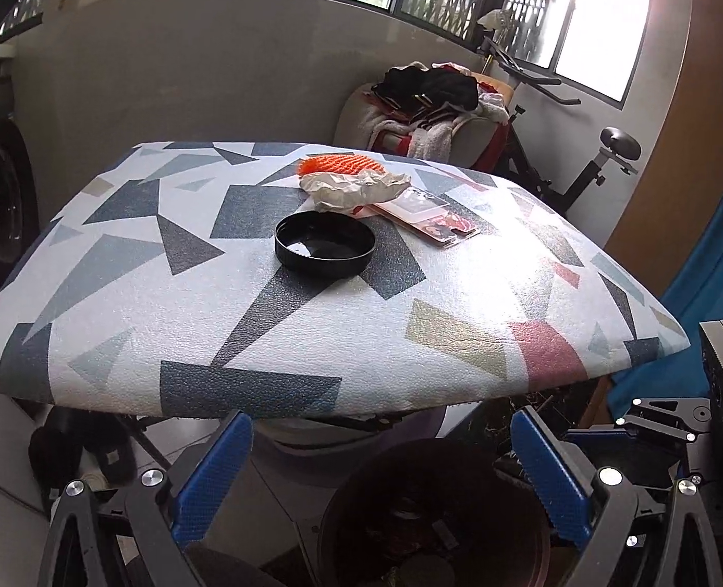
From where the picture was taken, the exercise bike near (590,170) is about 108.0 cm away.
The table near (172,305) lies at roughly 21.7 cm from the camera.
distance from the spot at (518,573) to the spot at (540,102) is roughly 195.6 cm
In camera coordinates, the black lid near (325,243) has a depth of 31.3 cm.
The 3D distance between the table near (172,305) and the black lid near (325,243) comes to 15.6 cm.
